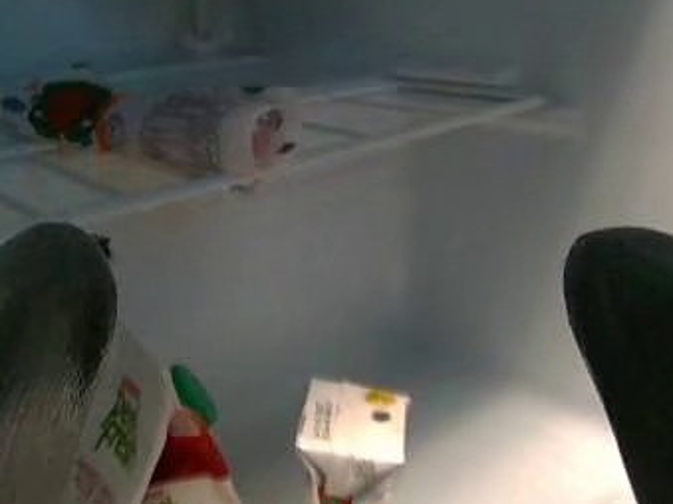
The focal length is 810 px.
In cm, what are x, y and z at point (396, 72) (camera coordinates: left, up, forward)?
(-3.5, 10.7, 47.7)

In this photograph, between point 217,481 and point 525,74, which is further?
point 525,74

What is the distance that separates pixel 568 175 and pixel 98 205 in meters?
0.26

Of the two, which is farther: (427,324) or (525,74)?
(427,324)

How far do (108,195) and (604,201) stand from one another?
0.26 metres

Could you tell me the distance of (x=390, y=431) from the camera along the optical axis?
0.31 meters

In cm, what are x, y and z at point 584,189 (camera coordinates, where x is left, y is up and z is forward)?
(-12.6, 3.3, 42.0)

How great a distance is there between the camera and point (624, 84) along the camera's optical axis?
39.0 centimetres

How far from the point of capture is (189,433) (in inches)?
12.20

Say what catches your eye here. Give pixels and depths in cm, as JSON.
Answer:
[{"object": "bottle", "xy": [201, 127], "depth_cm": 27.0}]

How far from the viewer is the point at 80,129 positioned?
30.1 centimetres

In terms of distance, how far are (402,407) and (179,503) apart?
3.59 inches

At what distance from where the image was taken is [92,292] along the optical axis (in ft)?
0.30

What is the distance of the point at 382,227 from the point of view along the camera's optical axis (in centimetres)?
50.7

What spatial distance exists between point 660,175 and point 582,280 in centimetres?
31.7

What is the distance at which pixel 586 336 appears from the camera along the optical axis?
0.334 ft

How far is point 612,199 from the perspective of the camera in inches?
16.20
